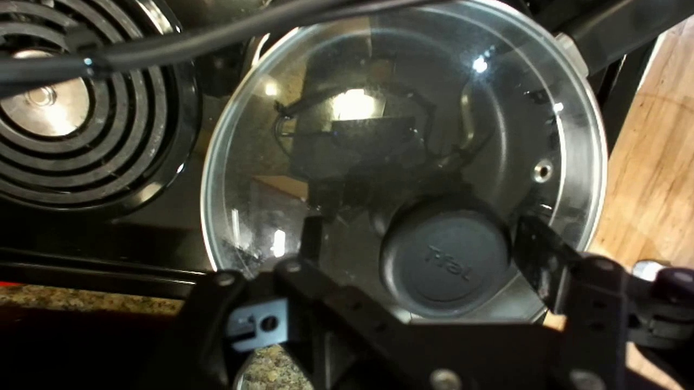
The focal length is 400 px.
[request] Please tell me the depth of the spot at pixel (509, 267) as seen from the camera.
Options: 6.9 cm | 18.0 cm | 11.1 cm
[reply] 18.0 cm
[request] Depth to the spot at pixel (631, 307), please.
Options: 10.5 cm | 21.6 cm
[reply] 10.5 cm
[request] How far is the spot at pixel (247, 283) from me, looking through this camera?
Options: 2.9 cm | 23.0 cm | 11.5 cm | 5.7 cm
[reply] 11.5 cm
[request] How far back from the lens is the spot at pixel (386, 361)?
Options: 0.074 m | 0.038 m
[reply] 0.074 m
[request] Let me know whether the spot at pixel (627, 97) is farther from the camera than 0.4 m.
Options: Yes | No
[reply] No
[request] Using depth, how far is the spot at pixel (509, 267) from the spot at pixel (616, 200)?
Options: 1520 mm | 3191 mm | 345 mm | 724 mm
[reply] 1520 mm
